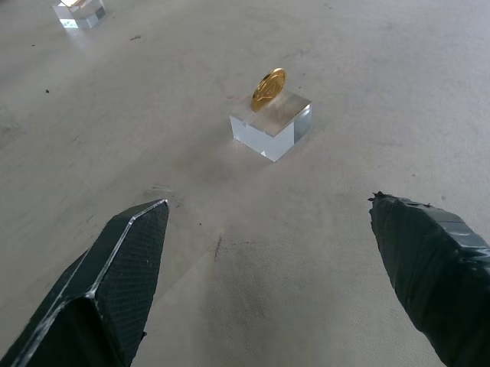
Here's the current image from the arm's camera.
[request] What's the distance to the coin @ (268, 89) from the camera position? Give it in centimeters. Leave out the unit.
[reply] 14.6
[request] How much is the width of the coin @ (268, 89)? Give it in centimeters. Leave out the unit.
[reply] 1.1
